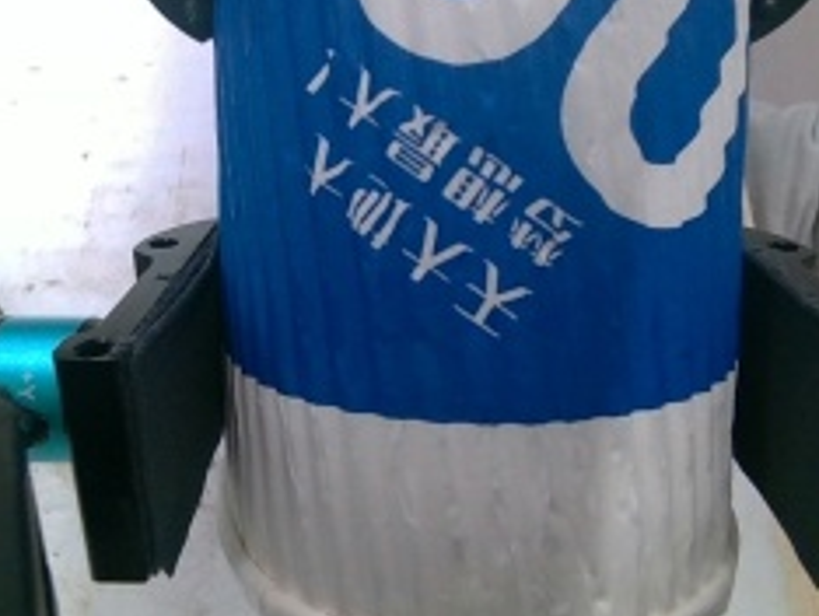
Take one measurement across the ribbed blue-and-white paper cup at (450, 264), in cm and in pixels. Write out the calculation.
True size ~ 5.1 cm
Edges: (225, 264), (736, 264)
Size in the image = 736 - 225 = 511 px
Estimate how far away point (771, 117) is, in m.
0.330
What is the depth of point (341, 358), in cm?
6.9
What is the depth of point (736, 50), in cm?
6.8
